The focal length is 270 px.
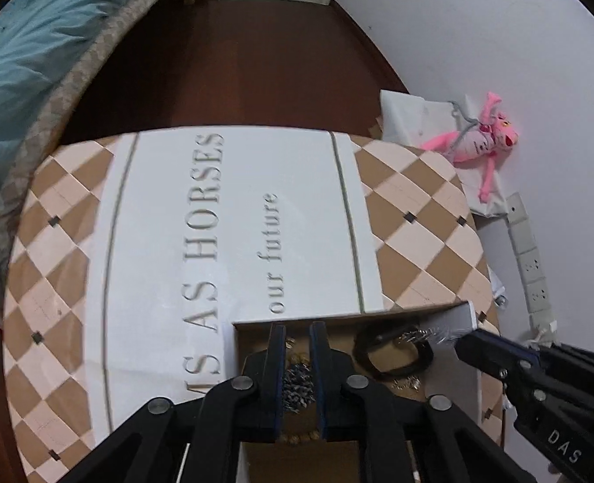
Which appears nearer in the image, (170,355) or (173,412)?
(173,412)

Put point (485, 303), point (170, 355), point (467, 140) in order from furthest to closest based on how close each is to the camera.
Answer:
point (467, 140) > point (485, 303) > point (170, 355)

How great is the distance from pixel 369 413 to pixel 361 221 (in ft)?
0.712

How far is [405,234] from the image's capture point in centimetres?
27.0

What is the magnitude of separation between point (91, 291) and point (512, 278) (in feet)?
3.125

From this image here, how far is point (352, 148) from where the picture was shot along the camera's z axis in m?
0.301

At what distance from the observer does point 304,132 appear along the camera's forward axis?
0.295 metres

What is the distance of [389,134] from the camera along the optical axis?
0.750 metres

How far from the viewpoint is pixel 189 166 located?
0.818 ft

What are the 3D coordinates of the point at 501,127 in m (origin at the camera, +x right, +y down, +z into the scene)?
(0.564, -0.328, 0.542)

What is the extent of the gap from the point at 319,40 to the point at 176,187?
4.962 feet

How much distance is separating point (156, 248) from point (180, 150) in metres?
0.110

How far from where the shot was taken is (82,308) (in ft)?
0.582

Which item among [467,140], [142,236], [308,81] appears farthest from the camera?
[308,81]

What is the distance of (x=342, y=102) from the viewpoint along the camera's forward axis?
3.381 ft

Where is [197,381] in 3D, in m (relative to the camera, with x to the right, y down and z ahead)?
(-0.077, 0.108, 0.180)

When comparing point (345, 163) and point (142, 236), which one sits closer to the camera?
point (142, 236)

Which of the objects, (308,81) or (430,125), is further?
(308,81)

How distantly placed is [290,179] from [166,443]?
0.804 ft

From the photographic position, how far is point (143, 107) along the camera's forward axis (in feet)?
2.719

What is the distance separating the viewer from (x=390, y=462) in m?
0.044

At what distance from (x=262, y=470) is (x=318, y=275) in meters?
0.177

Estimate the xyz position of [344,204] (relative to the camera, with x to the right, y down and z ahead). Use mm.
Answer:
(47, -37, 267)
